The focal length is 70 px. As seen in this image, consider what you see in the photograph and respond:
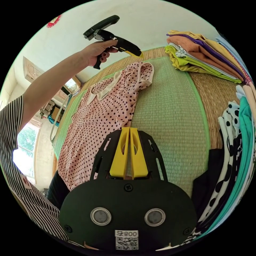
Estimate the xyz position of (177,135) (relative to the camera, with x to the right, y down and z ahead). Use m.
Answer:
(0.089, 0.011, 0.116)

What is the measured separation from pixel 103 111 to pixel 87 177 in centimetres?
21.7

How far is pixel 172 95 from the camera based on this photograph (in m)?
0.142

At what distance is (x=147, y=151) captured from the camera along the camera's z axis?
7.8 centimetres

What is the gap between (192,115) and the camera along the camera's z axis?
11.0cm

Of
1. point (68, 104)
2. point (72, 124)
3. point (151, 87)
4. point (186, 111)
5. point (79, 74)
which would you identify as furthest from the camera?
point (68, 104)

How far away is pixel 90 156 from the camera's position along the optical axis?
0.652 ft

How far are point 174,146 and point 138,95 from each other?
0.155m

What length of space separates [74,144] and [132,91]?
0.298 meters

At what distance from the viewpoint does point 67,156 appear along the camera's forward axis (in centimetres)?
28.9

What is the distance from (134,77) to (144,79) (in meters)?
0.082

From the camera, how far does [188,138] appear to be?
0.104 meters

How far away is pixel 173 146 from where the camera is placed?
0.114 m

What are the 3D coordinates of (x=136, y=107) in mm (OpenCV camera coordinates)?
(22, -55, 183)

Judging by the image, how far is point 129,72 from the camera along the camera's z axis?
0.237 m

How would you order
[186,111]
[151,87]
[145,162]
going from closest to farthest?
[145,162] → [186,111] → [151,87]

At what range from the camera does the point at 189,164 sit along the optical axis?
0.294 ft

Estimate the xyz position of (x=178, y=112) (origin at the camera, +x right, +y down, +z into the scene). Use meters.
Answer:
(0.100, -0.035, 0.126)

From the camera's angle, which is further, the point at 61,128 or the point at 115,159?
the point at 61,128

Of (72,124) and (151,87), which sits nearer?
(151,87)

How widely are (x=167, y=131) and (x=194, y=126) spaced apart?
5.2cm

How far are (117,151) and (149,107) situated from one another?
0.426ft

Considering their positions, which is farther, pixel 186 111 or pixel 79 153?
pixel 79 153
